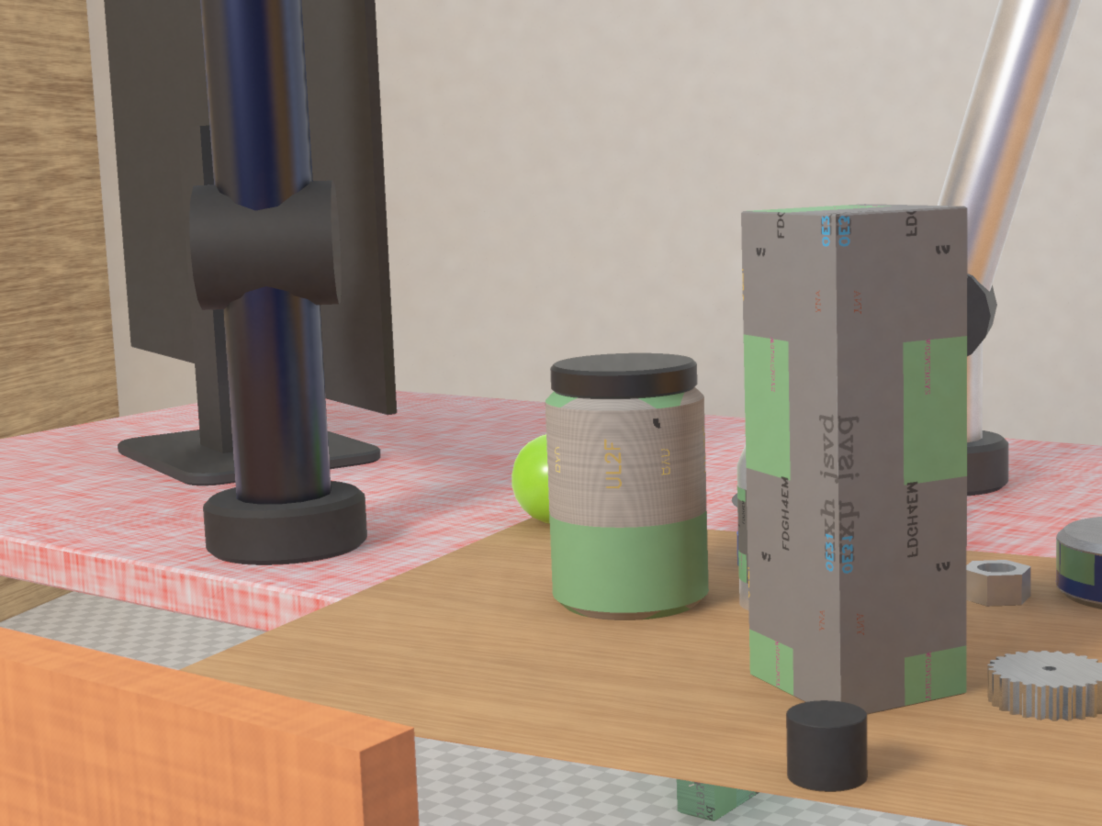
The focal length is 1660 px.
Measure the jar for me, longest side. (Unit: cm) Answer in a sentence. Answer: The estimate for the length of the jar is 14.5 centimeters.
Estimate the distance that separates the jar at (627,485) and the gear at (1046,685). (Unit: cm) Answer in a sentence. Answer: The segment joining the jar at (627,485) and the gear at (1046,685) has a length of 24.5 centimeters.
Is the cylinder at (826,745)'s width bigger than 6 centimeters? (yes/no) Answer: no
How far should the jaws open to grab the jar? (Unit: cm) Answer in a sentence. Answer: Width-wise, the jar comes in at 8.4 centimeters.
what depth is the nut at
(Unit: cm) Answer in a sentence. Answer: The nut lies at roughly 88.2 centimeters from the camera.
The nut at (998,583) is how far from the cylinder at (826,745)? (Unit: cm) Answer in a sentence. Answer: Between the cylinder at (826,745) and the nut at (998,583), the distance is 28.0 centimeters.
